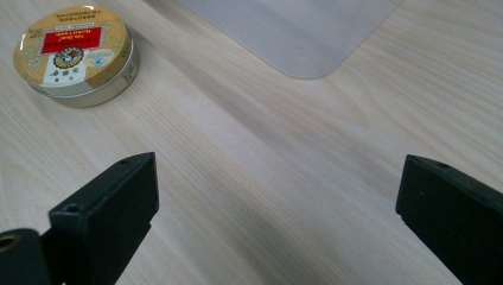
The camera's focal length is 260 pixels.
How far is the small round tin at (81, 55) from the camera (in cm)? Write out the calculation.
Physical span ~ 6.7 cm
Edge pixels: (27, 83), (129, 32)
Apparent span = sqrt((129 - 27)**2 + (83 - 32)**2) = 114 px
Depth = focal length * physical span / apparent span = 260 * 6.7 / 114 = 15.3 cm
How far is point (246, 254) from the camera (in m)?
0.133
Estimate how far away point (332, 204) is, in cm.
14.2
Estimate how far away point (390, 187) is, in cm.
14.6
